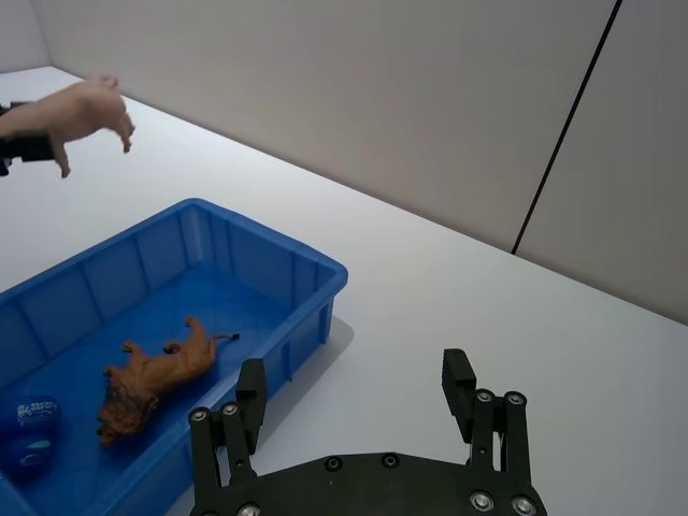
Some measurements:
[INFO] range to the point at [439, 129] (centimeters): 47.2
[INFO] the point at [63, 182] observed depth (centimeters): 52.8
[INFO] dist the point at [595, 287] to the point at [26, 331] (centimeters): 51.9
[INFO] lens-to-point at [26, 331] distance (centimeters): 29.5
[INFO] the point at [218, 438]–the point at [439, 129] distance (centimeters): 41.8
